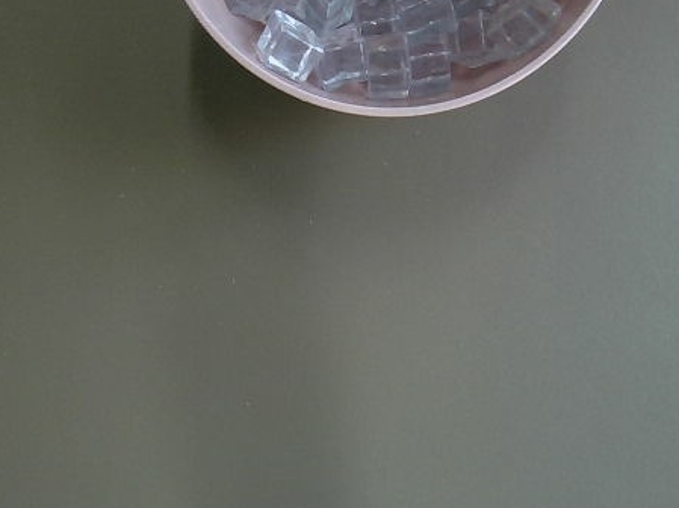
| sensor-to-surface at (49, 263) distance (cm) | 39.5 |
| the surface at (251, 327) range from camera (cm) | 38.9 |
| the surface at (200, 492) depth value (cm) | 39.6 |
| the surface at (604, 289) distance from lens (cm) | 37.5 |
